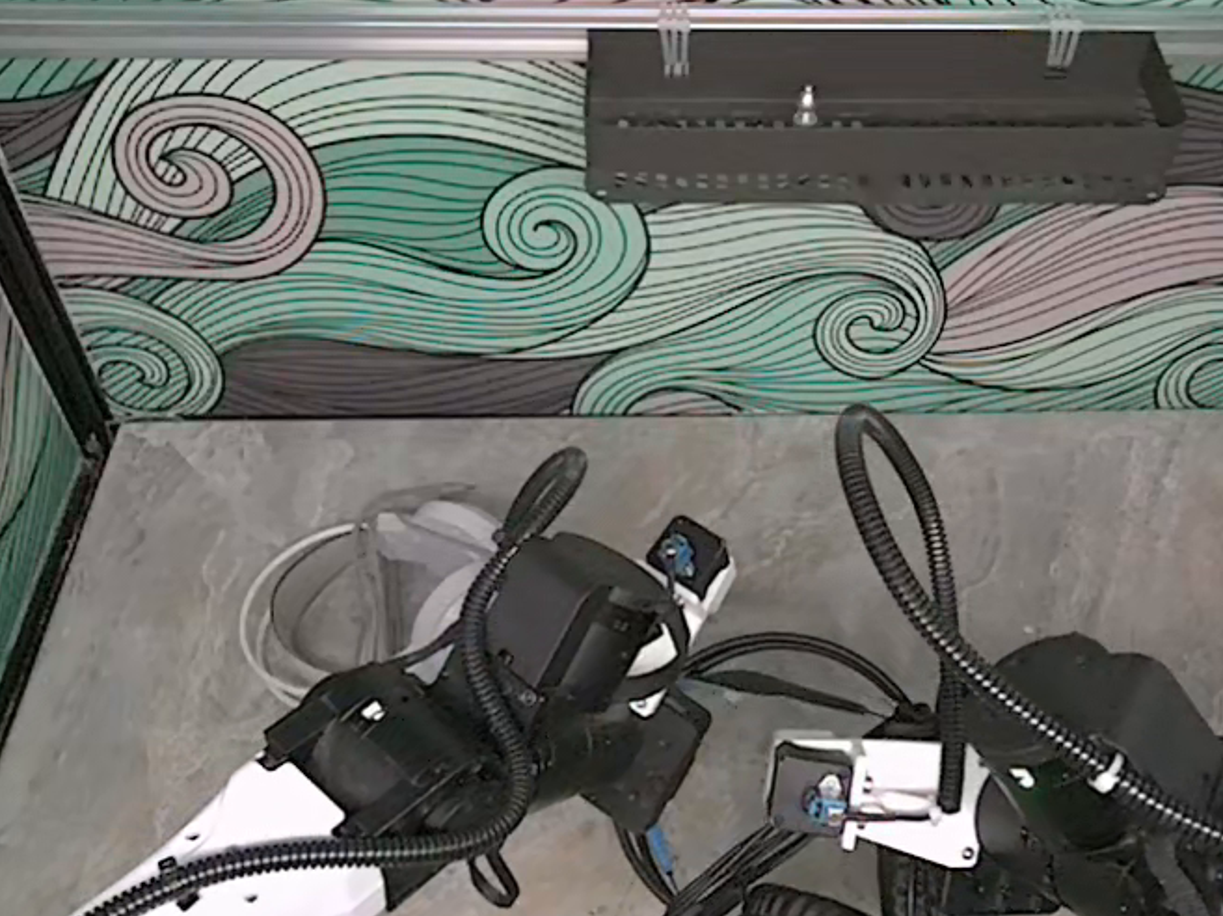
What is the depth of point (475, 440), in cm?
124.1
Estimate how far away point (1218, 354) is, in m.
1.246
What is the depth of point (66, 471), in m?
1.259
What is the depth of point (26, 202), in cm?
110.9
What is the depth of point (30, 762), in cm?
101.2
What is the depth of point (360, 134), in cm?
107.0
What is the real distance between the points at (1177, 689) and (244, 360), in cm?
97.7
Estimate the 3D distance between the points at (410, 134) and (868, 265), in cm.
40.4
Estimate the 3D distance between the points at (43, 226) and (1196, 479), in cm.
102.2
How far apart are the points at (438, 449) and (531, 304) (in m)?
0.162
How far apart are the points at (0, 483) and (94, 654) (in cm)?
18.0
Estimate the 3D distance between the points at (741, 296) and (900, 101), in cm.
26.5
